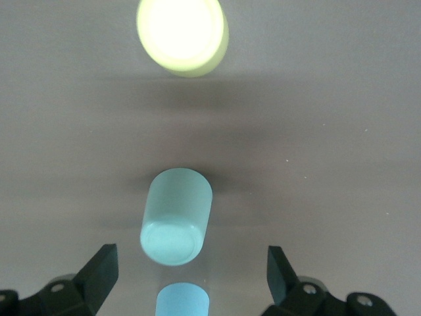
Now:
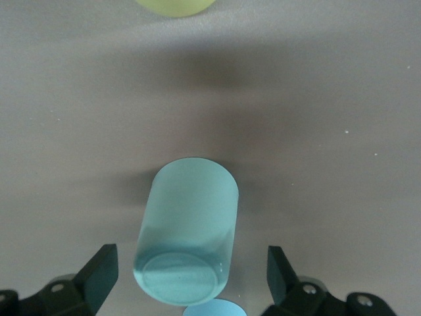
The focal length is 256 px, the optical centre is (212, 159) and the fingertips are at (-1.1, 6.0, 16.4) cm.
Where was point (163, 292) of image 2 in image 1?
[158, 253]
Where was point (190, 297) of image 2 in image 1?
[176, 257]
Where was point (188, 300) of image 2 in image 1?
[175, 260]
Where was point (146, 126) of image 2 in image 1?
[149, 142]
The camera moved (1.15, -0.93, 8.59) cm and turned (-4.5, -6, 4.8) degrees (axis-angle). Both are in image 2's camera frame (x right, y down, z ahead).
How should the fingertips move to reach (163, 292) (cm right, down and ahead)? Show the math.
Same point in image 1: (158, 253)
Lens distortion: small
Corrected for the turn = (158, 253) rotated by (4.5, 6, -4.8) degrees = (193, 232)
Disparity in y = 232 - 292 = -60 px
Pixels from centre = 232 - 159 = 73 px
Depth = (focal length × move down - pixels from centre × move ahead) / disparity = (256 × (-0.93) - 73 × 8.59) / (-60) = (-238.08 - 627.07) / (-60) = -865.15 / (-60) = 14.4 cm
Right of the camera = (x - centre x) × depth / focal length = (163 - 212) × 14.4 / 256 = -2.8 cm
Down from the camera = (y - centre y) × depth / focal length = (292 - 159) × 14.4 / 256 = 7.5 cm
Offset = (right, down, depth) - fingertips = (-2.8, 7.5, 14.4) - (-1.1, 6.0, 16.4) = (-1.7, 1.5, -2.0) cm
Between the fingers? maybe
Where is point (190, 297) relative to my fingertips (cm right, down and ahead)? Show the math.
Same point in image 1: (176, 257)
Lens distortion: small
Corrected for the turn = (176, 257) rotated by (4.5, 6, -4.8) degrees = (211, 235)
Disparity in y = 235 - 297 = -62 px
Pixels from centre = 235 - 159 = 76 px
Depth = (focal length × move down - pixels from centre × move ahead) / disparity = (256 × (-0.93) - 76 × 8.59) / (-62) = (-238.08 - 652.84) / (-62) = -890.92 / (-62) = 14.4 cm
Right of the camera = (x - centre x) × depth / focal length = (190 - 212) × 14.4 / 256 = -1.2 cm
Down from the camera = (y - centre y) × depth / focal length = (297 - 159) × 14.4 / 256 = 7.8 cm
Offset = (right, down, depth) - fingertips = (-1.2, 7.8, 14.4) - (-1.1, 6.0, 16.4) = (-0.1, 1.8, -2.0) cm
Between the fingers? maybe
